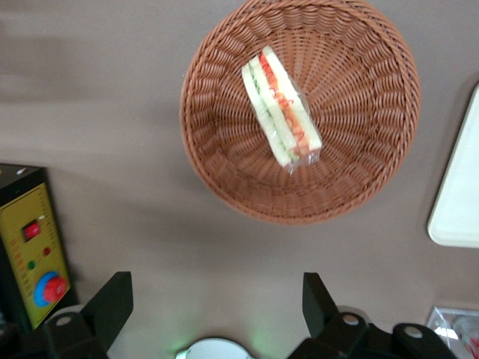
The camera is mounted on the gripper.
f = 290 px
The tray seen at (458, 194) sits 0.438 meters from the gripper's fingertips.
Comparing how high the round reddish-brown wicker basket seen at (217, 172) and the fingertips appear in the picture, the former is higher.
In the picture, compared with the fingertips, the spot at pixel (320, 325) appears lower.
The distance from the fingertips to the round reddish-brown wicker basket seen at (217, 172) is 0.264 meters.
